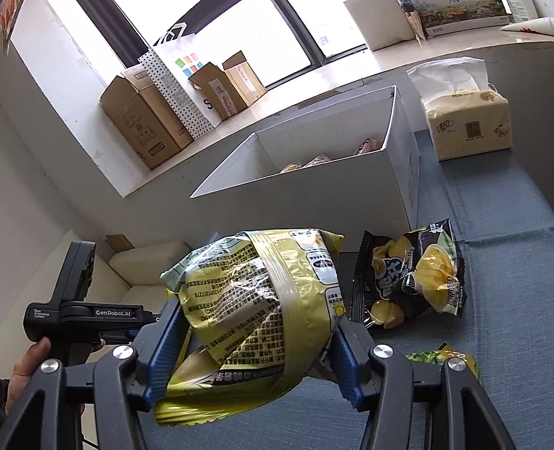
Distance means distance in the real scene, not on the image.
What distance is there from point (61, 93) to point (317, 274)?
116.7 centimetres

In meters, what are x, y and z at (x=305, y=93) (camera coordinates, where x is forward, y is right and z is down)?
(0.539, 0.068, -0.291)

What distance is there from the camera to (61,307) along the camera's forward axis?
177 millimetres

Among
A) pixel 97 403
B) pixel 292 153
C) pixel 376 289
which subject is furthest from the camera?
pixel 292 153

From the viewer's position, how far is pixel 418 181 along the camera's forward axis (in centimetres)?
33.4

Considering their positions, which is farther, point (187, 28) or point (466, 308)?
point (187, 28)

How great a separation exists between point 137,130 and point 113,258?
2.412 ft

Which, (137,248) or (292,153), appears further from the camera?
(137,248)

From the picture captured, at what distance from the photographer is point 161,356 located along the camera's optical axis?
0.074m

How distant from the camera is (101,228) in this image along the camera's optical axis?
1174mm

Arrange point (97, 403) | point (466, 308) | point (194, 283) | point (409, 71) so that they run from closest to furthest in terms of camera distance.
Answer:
point (97, 403), point (194, 283), point (466, 308), point (409, 71)

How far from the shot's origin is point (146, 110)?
81.4cm

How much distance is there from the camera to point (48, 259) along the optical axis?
0.946 meters

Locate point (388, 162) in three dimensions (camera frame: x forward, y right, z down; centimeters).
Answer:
(20.7, 9.6, -5.3)

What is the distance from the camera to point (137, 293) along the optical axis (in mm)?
1127

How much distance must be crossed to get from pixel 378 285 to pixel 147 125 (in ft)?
3.133

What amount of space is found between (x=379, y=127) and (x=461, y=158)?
0.139 meters

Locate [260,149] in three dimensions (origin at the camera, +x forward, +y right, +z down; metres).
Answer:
(0.511, -0.031, -0.149)

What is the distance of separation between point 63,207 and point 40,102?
0.620 m

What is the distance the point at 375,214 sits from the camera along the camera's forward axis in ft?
0.825

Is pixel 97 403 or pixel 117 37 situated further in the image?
pixel 117 37

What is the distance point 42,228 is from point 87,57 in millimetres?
875

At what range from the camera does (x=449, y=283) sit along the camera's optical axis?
0.179 meters
